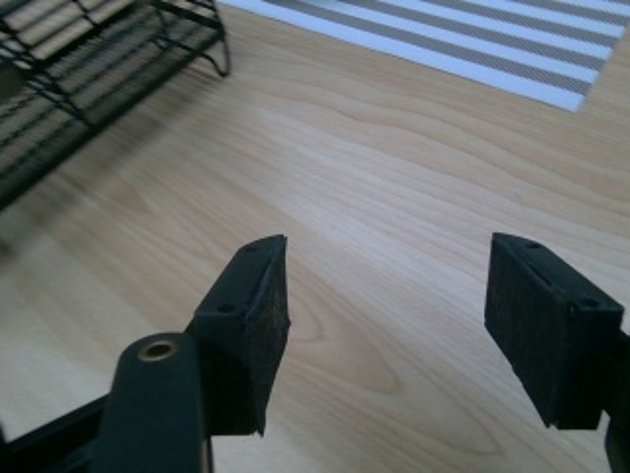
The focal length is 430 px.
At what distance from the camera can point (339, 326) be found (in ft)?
0.57

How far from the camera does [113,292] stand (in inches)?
8.04

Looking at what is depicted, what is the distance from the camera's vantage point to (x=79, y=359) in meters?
0.19

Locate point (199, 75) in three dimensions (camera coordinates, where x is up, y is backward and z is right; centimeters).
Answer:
(10.4, -28.4, -7.4)

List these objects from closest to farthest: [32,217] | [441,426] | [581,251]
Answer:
1. [441,426]
2. [581,251]
3. [32,217]

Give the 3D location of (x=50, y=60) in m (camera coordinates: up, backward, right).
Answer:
(0.111, -0.283, -0.165)

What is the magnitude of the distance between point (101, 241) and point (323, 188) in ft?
0.37

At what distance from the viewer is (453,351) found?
0.16 meters

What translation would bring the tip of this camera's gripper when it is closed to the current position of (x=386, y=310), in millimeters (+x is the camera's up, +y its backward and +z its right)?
(-24, -62, 11)

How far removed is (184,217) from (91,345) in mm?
70

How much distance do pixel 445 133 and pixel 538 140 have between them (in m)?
0.05

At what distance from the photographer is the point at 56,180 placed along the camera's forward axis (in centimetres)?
25.3

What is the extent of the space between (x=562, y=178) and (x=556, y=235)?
3.3 centimetres

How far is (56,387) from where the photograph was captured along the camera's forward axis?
0.18m

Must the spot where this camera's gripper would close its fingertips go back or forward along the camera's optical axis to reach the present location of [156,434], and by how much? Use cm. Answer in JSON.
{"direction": "back", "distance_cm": 5.9}

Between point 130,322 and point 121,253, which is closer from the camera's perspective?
point 130,322

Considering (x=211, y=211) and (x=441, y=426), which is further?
(x=211, y=211)

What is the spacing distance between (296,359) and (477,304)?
0.248ft

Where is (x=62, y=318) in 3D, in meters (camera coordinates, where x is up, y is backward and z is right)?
(-0.037, -0.202, -0.112)

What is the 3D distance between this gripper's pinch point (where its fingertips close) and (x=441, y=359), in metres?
0.07

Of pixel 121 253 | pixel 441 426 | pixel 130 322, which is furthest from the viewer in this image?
pixel 121 253

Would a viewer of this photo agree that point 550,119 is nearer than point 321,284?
No

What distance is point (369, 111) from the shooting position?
23.8 cm

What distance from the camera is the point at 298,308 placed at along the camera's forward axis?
182 mm

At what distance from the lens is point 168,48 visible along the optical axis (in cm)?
28.2

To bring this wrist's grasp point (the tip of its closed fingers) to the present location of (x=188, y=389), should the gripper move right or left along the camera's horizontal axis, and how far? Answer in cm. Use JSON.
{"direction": "left", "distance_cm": 3.6}

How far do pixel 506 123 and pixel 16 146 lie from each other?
285mm
